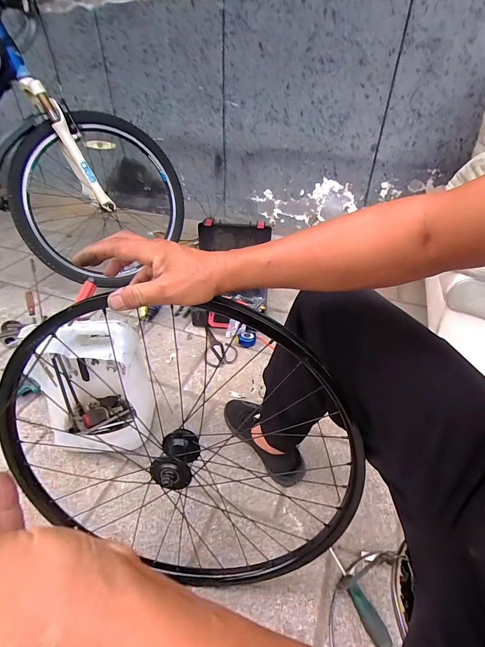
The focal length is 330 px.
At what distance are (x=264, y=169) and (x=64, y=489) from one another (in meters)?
1.50

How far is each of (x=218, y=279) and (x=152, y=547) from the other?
599 millimetres

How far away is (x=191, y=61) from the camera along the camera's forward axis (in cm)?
135.4

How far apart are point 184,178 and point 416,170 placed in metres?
1.10

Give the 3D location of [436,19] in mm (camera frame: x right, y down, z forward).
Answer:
(636, -998, 1081)

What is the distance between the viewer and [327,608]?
0.59 metres

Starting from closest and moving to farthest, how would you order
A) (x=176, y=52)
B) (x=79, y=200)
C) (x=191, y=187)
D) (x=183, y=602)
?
(x=183, y=602)
(x=79, y=200)
(x=176, y=52)
(x=191, y=187)

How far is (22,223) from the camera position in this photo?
3.714 feet

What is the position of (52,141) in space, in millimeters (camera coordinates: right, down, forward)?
(-615, -589, 1066)

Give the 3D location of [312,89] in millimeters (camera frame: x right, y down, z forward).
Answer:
(276, -923, 1297)

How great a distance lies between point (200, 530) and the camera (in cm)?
69.2

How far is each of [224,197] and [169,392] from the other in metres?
1.15

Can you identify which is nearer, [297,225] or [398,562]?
[398,562]

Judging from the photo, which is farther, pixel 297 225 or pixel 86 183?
pixel 297 225

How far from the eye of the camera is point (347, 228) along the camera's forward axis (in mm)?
370

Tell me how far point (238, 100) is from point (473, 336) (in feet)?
4.13

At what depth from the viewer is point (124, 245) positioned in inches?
14.41

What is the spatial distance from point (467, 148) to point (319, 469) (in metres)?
1.33

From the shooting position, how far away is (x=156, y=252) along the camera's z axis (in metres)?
0.37

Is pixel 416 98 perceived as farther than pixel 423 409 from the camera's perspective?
Yes

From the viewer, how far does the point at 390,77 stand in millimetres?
1243

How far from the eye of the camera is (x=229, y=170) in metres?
1.65

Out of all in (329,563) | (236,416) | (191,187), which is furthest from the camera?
(191,187)
